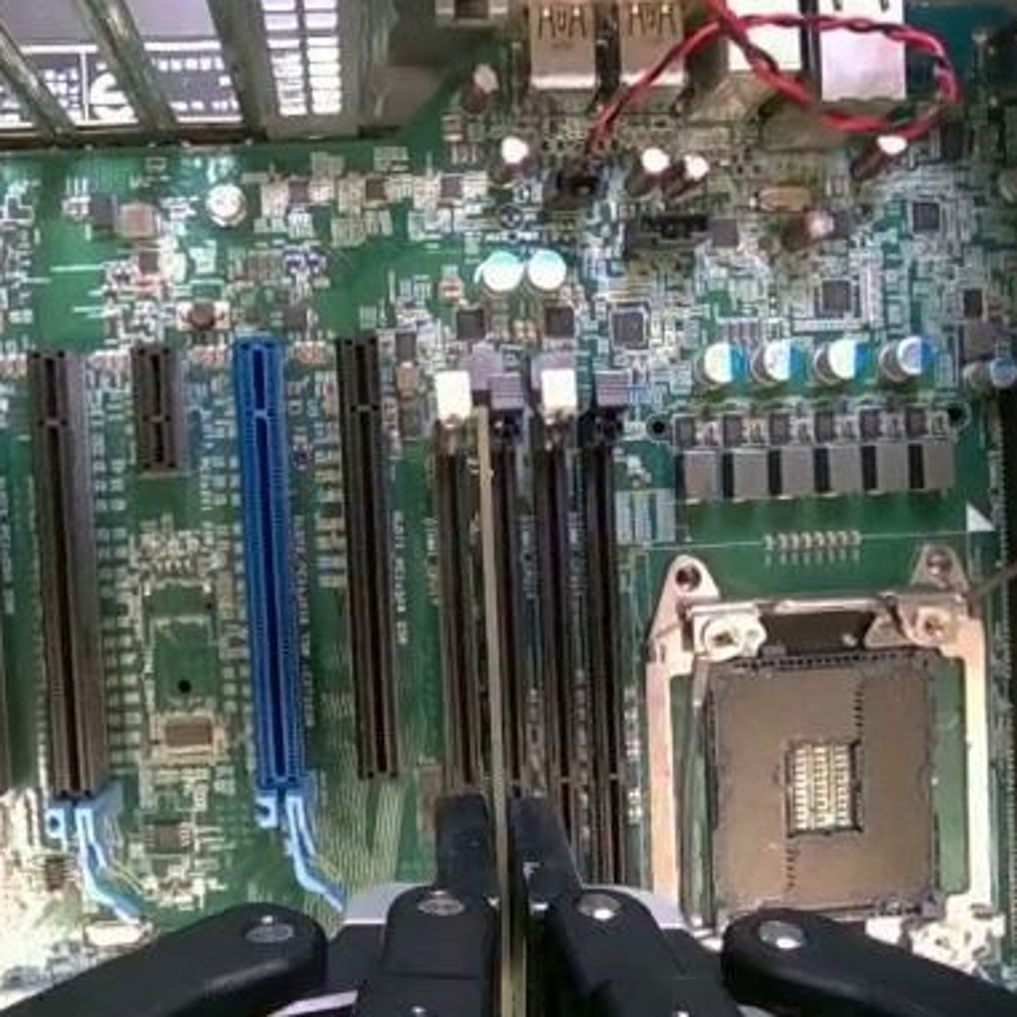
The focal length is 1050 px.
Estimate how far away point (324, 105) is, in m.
0.203
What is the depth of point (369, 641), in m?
0.216
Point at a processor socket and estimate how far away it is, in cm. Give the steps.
Pixel: (810, 759)
Edges: (646, 747), (987, 732)
Apparent span = √((987 − 646)² + (747 − 732)²) = 341 px
Physical span ≈ 7.8 cm
Depth = focal length × physical span / apparent span = 1050 × 7.8 / 341 = 24.0 cm
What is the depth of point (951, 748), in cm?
23.2
